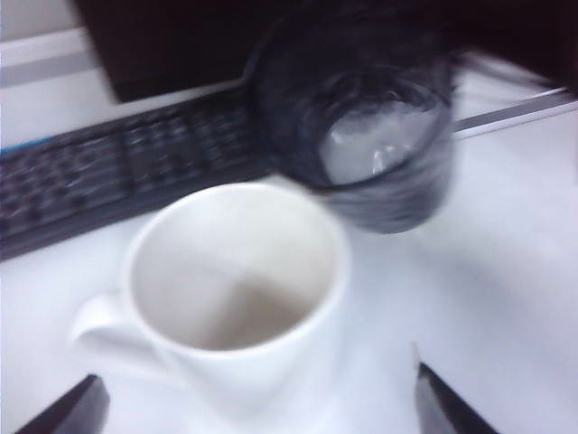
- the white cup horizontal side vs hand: left
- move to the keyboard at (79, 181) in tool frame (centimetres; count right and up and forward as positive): -17.6, -6.1, 25.1
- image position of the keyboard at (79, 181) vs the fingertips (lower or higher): higher
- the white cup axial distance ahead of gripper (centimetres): 10.0
